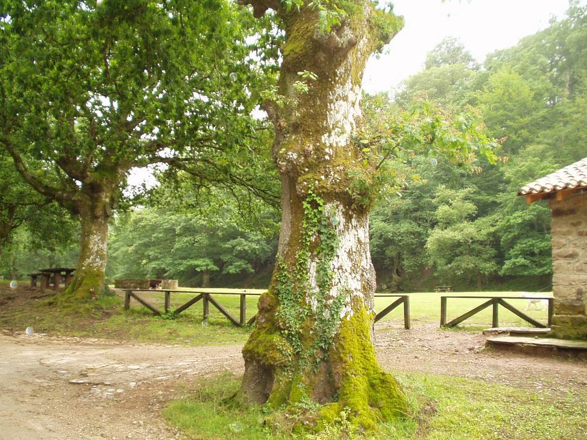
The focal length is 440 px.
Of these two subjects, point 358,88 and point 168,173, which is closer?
point 358,88

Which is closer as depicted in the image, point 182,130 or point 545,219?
point 182,130

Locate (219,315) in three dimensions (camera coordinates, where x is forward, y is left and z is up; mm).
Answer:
(13620, 2309, -2973)

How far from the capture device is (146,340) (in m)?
10.7

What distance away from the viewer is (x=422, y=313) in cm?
1554

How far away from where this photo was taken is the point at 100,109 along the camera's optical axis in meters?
10.8

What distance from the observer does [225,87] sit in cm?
955

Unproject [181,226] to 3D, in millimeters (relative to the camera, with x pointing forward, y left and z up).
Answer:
(39479, 10054, -541)

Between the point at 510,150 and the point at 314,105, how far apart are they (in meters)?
35.2

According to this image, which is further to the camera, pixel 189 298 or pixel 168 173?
pixel 189 298

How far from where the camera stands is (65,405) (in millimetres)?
5418

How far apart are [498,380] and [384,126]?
13.5ft

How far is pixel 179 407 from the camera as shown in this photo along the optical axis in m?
5.20

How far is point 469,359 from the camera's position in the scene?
318 inches

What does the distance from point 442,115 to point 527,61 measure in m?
39.7

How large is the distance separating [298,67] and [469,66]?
2061 inches

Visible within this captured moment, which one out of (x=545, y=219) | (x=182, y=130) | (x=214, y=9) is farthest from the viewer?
(x=545, y=219)

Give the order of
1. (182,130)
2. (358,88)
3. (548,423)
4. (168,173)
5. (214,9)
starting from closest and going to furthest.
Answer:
(548,423), (358,88), (214,9), (182,130), (168,173)

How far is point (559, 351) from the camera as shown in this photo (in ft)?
26.5

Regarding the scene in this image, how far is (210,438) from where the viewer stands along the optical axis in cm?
437

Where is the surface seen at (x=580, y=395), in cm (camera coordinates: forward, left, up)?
(549, -361, -221)

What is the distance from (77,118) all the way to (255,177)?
614 cm

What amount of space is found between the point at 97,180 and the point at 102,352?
286 inches
